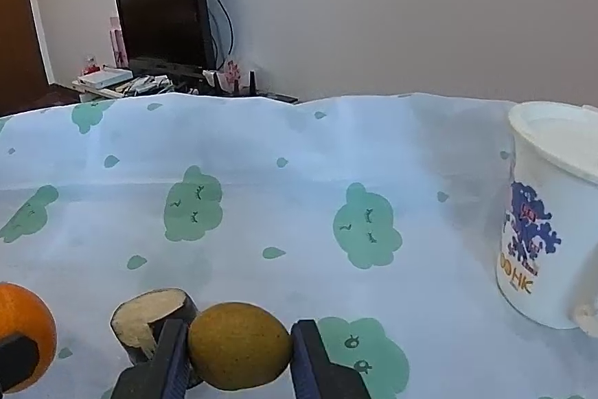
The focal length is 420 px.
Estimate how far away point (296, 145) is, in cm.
29.7
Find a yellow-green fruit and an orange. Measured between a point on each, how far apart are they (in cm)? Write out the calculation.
Yellow-green fruit: pixel (240, 347), depth ~ 10.8 cm
Orange: pixel (0, 310), depth ~ 14.2 cm
Gap across the image ~ 9.2 cm
Depth gap = 14.2 - 10.8 = 3.4 cm
Straight-line distance = sqrt(gap across the image**2 + depth gap**2) = sqrt(9.2**2 + 3.4**2) = 9.8 cm
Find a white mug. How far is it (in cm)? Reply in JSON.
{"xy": [588, 189], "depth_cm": 13.0}
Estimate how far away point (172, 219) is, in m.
0.297
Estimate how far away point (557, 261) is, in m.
0.157
